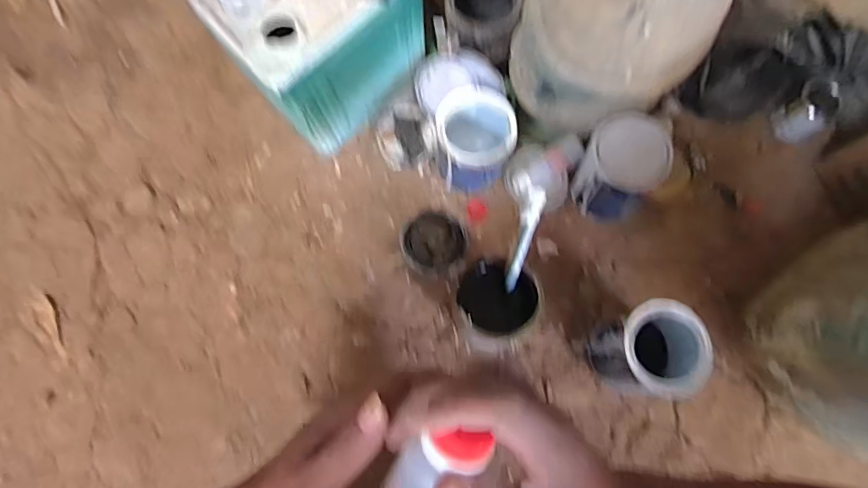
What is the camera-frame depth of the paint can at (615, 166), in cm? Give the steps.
Opposite edges: (620, 113), (620, 219)
Physical size across the view: about 15.5 cm
Size in pixels = 219 - 113 = 106 px
Focal length: about 480 px
Distance from the camera = focal length * physical size / size in pixels = 480 * 15.5 / 106 = 70.2 cm
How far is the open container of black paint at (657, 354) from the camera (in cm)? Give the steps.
Opposite edges: (585, 351), (713, 351)
Physical size across the view: about 17.6 cm
Size in pixels = 713 - 585 = 128 px
Distance from the camera = focal length * physical size / size in pixels = 480 * 17.6 / 128 = 66.0 cm
